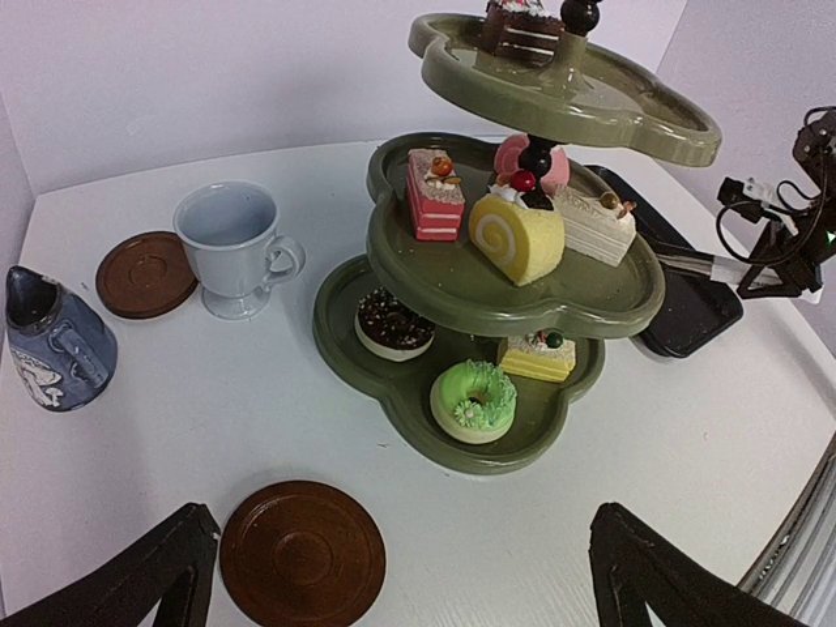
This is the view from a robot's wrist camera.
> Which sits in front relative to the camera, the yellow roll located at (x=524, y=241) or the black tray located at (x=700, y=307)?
The yellow roll.
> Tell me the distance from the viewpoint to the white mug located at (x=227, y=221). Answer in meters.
Approx. 0.359 meters.
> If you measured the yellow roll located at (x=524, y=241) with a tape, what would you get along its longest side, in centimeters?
Approx. 6.0 centimeters.
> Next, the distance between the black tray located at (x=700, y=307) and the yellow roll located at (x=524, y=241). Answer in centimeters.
Approx. 43.6 centimeters.
